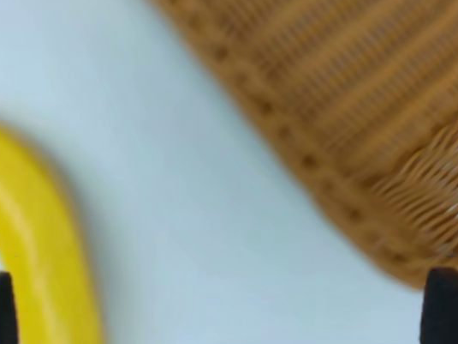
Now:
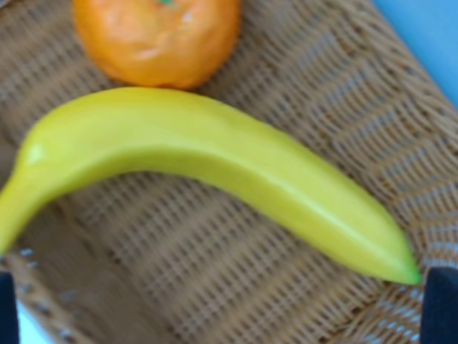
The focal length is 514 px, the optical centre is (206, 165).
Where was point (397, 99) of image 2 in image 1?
out of view
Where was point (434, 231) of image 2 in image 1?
out of view
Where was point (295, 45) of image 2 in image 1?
out of view
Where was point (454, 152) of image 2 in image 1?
out of view
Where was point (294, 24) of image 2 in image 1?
out of view
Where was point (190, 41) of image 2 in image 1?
out of view
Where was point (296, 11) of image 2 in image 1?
out of view
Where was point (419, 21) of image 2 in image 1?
out of view
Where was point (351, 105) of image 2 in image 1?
out of view
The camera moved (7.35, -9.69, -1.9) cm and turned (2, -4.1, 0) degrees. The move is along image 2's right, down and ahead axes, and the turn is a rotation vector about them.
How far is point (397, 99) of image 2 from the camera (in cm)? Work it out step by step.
Same point in image 1: out of view, so can't triangulate
Estimated depth ≈ 25.0 cm
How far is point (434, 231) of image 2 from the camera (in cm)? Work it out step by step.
Same point in image 1: out of view, so can't triangulate
Estimated depth ≈ 28.1 cm
